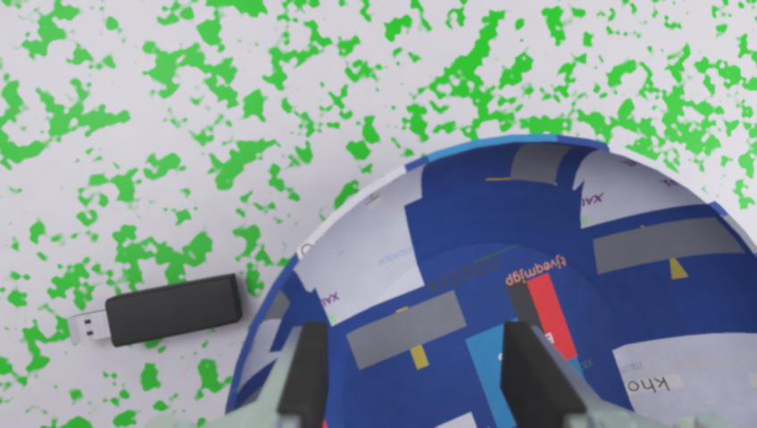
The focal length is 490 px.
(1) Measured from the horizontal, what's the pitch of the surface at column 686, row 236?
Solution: roughly 62 degrees
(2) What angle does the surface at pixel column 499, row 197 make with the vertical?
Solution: roughly 49 degrees
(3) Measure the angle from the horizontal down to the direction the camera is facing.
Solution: roughly 83 degrees
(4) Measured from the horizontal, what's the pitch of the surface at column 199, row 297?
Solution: roughly 0 degrees
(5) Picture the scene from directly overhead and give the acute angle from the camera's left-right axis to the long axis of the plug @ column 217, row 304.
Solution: roughly 10 degrees
